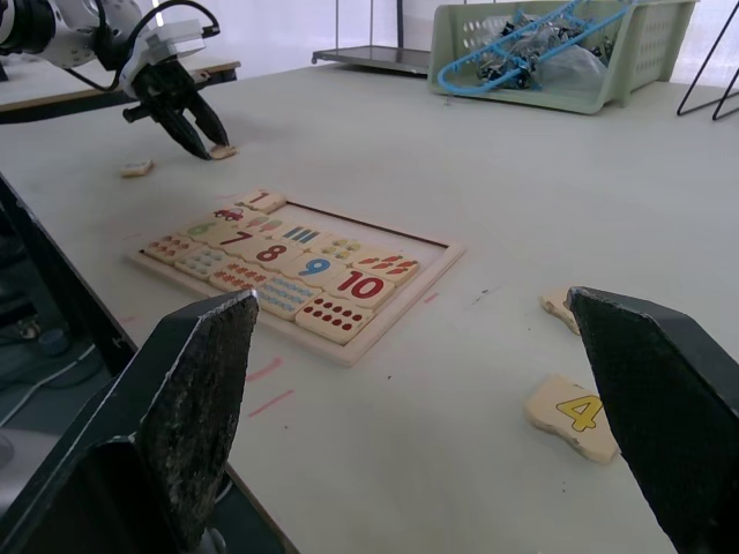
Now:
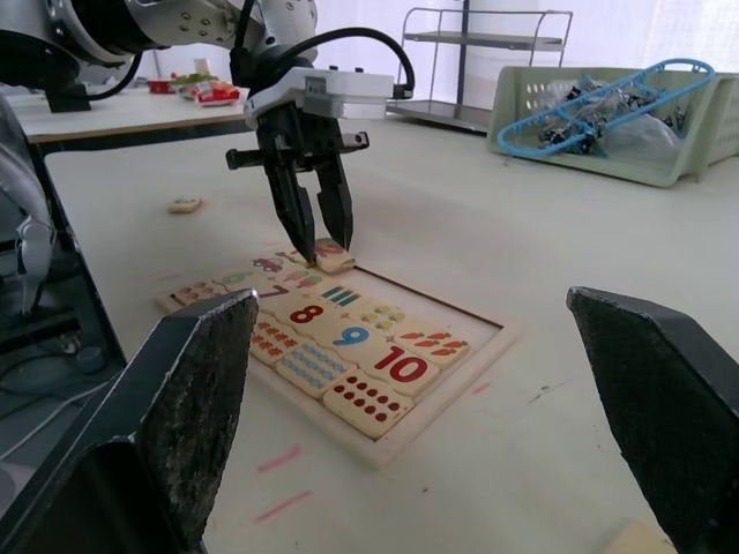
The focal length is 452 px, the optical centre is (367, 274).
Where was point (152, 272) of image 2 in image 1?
[117, 233]
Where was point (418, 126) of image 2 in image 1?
[360, 73]
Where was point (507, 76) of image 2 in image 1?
[442, 15]
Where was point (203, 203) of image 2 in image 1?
[155, 165]
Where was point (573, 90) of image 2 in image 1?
[507, 26]
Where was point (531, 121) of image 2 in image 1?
[469, 60]
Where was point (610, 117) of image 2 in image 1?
[542, 50]
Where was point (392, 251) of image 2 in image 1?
[344, 191]
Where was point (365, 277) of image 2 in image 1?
[322, 217]
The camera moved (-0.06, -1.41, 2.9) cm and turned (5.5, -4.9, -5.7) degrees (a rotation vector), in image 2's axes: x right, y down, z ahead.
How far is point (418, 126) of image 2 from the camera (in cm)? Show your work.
Match in image 1: (360, 73)
Lens distortion: small
Without the rotation = (360, 73) rotated by (-5.5, 4.9, 5.7) degrees = (415, 124)
Shift in x = 415 − 418 = -3 px, too small to triangulate
Depth ≈ 82.6 cm
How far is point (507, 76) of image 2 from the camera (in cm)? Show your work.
Match in image 1: (442, 15)
Lens distortion: small
Without the rotation = (442, 15) rotated by (-5.5, 4.9, 5.7) degrees = (501, 75)
Shift in x = 501 − 507 = -6 px, too small to triangulate
Depth ≈ 62.4 cm
